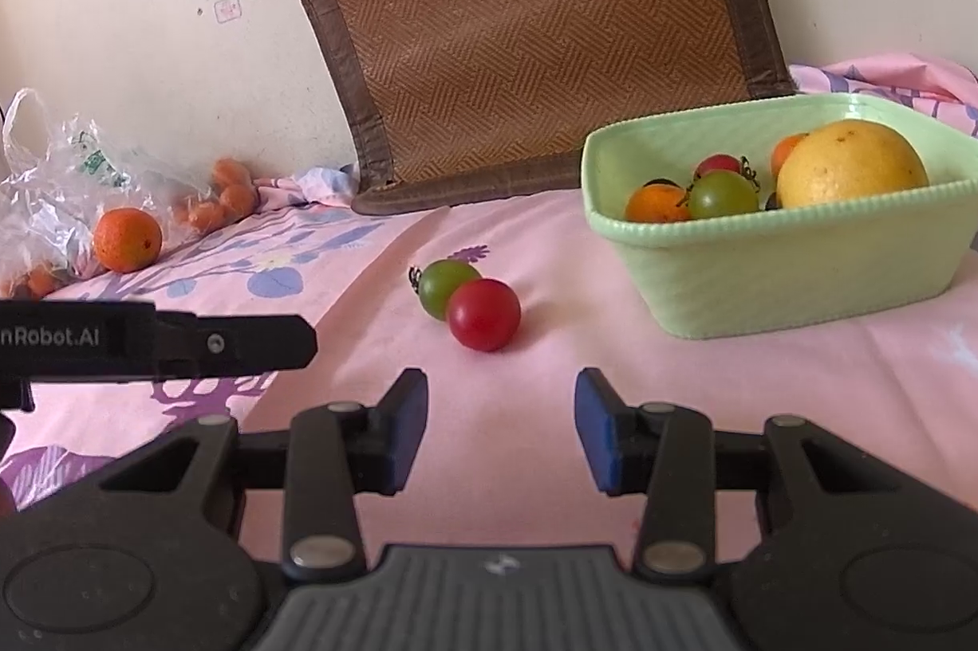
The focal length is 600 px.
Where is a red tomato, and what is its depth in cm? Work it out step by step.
Pixel: (482, 314)
Edge pixels: (448, 302), (517, 325)
Apparent size = sqrt((517 - 448)^2 + (325 - 302)^2) = 73 px
Actual size ≈ 3.0 cm
Depth = focal length * actual size / apparent size = 600 * 3.0 / 73 = 24.7 cm
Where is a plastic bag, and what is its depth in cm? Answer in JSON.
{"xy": [21, 238], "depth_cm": 51.0}
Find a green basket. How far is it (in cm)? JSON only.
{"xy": [766, 271], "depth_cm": 18.5}
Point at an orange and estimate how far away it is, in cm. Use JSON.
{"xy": [128, 235], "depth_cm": 47.3}
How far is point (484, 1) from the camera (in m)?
0.47
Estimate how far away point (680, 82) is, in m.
0.46
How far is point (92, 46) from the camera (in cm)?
59.8
